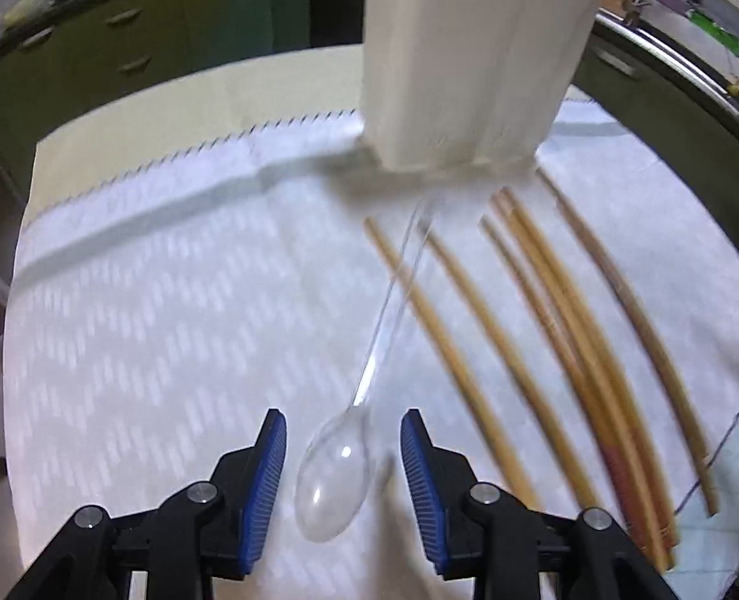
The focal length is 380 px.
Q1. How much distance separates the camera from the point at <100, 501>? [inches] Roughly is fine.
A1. 5 in.

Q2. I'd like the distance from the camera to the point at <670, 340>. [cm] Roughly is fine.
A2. 19 cm.

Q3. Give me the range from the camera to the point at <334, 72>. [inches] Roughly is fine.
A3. 13 in.

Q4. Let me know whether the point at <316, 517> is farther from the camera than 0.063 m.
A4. Yes.

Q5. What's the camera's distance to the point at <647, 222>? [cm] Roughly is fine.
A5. 25 cm.

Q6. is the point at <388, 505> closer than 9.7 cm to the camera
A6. No.

